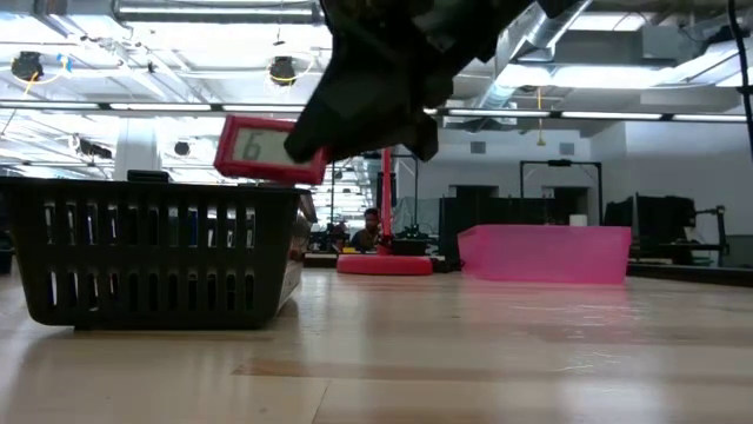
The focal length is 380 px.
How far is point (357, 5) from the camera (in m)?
0.246
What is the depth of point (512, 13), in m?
0.235
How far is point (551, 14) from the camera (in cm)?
27.1
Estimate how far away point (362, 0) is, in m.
0.239
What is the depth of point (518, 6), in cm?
23.4
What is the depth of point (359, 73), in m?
0.217
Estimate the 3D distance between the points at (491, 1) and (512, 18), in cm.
3.3
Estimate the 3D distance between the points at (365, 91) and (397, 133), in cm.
4.5
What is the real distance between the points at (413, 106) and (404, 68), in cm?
7.3
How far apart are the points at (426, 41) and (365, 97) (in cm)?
4.7
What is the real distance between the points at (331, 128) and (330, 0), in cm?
10.3
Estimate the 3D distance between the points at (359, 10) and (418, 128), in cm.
9.7
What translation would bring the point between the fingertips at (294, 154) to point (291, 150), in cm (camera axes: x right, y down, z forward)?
0.0, -0.1, -1.1
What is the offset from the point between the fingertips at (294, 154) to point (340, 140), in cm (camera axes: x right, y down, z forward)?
2.7, -1.0, 0.8
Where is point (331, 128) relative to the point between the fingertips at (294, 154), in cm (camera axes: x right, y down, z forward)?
2.4, -1.2, -1.9
